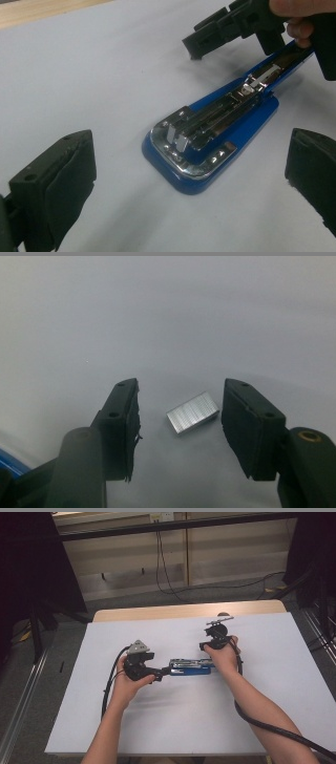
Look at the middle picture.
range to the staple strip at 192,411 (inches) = 4
